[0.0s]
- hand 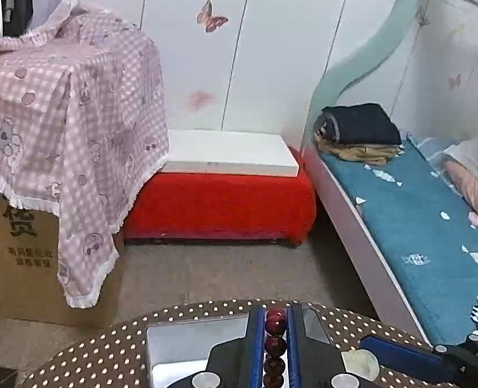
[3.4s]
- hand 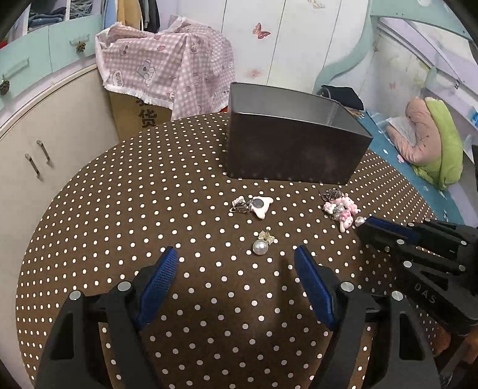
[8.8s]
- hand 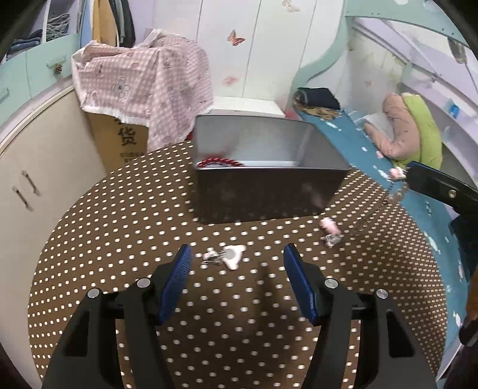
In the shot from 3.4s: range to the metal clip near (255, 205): 0.16 meters
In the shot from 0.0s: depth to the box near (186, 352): 0.24 meters
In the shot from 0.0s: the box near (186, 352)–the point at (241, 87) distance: 1.37 meters
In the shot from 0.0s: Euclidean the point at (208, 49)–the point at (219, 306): 1.24 meters
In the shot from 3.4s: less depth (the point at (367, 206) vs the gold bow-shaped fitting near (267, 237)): the gold bow-shaped fitting near (267, 237)
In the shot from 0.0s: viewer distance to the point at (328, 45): 1.40 meters
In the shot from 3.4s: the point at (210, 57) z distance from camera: 0.80 meters
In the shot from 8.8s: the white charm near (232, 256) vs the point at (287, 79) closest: the white charm near (232, 256)
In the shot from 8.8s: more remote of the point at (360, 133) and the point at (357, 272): the point at (360, 133)
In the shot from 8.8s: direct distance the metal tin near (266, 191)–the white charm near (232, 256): 0.06 meters
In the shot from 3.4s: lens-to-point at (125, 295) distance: 0.06 meters
